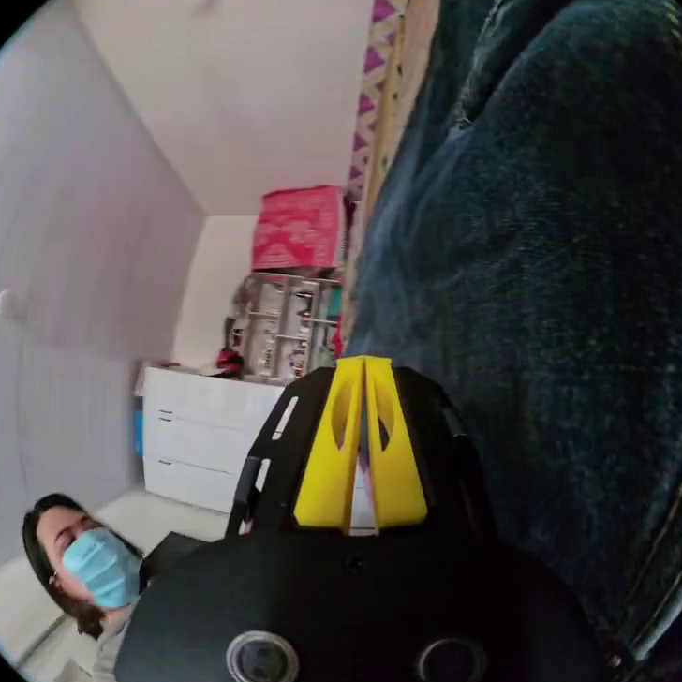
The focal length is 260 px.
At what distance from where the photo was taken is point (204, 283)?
517.0cm

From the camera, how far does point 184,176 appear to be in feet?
13.385

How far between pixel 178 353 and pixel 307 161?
4371 millimetres

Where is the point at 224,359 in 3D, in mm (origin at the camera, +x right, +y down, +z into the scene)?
(-2036, 293, 4411)

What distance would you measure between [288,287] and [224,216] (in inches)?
98.21

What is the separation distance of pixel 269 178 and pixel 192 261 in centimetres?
248.9

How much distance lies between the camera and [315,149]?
3390 mm

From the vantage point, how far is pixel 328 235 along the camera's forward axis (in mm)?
4298

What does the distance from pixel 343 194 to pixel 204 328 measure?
12.027 ft

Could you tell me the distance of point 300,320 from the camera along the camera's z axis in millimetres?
4843

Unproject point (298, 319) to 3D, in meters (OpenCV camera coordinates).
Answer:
(-0.786, -0.389, 4.872)

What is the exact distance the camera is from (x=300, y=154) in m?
3.507

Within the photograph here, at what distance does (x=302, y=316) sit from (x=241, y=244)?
211.9 cm

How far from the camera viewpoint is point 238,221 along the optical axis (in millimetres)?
5273

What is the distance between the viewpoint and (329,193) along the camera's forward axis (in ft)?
13.948

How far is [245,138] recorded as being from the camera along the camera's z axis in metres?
3.205

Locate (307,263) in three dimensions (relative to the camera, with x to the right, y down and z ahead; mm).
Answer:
(-567, -1291, 4370)

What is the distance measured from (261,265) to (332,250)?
1259 millimetres
